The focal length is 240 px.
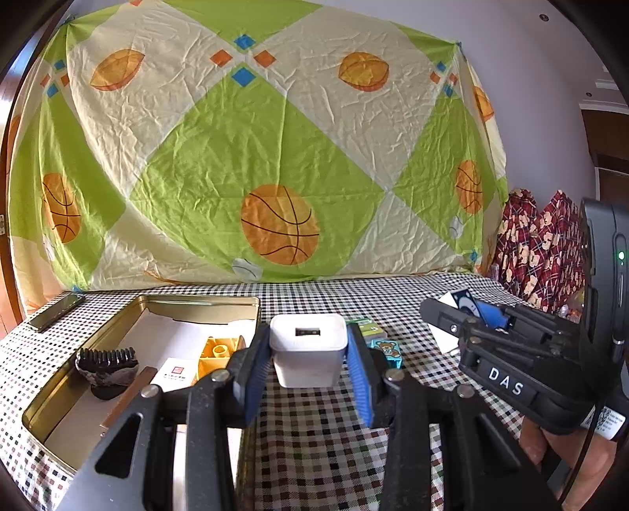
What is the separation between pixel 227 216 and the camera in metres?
0.42

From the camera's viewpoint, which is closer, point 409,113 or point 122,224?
point 122,224

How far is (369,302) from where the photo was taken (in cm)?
43.6

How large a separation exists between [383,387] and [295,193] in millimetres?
415

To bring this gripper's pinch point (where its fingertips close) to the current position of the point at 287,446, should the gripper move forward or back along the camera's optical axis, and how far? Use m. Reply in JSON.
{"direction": "forward", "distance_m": 0.022}

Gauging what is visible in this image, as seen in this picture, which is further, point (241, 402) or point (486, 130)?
point (486, 130)

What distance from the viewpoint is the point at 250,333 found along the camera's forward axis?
31.0 cm

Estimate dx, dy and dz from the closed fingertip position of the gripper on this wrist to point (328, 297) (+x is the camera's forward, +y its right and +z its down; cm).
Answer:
(32.1, 3.9, 2.0)

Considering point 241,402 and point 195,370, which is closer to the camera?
point 241,402

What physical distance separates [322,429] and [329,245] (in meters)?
0.37

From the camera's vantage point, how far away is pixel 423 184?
512 mm

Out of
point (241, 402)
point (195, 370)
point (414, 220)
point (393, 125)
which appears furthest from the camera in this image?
point (414, 220)

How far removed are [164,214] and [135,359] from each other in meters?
0.30

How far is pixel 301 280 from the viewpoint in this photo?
518mm

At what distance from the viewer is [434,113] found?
468 millimetres

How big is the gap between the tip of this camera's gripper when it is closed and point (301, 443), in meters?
0.11

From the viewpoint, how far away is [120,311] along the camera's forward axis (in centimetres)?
24.7

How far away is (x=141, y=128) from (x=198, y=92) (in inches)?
5.05

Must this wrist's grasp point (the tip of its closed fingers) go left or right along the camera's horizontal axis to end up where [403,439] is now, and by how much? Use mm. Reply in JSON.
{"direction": "right", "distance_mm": 26}

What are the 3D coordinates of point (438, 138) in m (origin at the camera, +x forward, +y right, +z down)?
(0.489, 0.339, -0.339)

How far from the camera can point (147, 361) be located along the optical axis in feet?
0.73

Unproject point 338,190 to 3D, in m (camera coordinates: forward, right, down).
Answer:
(0.463, 0.062, -0.158)

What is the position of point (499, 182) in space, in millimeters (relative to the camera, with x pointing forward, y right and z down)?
(599, 671, -301)

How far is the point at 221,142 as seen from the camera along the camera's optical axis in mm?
375

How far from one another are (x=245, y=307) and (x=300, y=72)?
0.46m

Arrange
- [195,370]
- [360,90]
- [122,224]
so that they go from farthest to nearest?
1. [360,90]
2. [122,224]
3. [195,370]

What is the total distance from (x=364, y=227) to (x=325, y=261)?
110 millimetres
